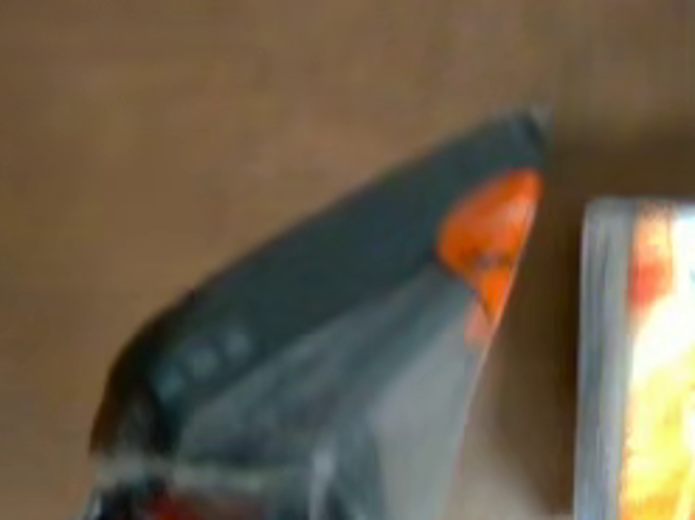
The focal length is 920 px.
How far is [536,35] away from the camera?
191 millimetres

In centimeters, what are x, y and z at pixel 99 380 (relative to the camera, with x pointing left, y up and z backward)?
(4.8, -2.4, -18.0)

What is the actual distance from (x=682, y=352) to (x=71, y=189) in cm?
12.1

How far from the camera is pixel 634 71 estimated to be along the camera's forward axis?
0.643 ft

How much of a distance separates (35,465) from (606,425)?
0.373ft

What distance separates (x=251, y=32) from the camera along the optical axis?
181 mm

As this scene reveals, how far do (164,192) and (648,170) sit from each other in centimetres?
10.3

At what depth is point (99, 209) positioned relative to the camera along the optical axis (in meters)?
0.178

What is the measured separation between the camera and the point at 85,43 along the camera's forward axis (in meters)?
0.175

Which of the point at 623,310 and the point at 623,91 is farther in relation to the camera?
the point at 623,91

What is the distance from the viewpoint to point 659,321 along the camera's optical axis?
173mm

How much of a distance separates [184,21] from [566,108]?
0.263 feet

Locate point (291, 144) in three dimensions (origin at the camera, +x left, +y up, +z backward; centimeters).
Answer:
(1.1, 2.3, -18.4)

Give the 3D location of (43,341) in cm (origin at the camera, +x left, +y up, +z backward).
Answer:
(5.8, -1.6, -17.8)

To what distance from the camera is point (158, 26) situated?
17.7cm

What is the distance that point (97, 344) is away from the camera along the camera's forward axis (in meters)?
0.180

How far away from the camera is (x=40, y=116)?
174 mm

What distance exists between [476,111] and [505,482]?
8.0cm

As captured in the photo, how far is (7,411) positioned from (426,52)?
0.109 meters
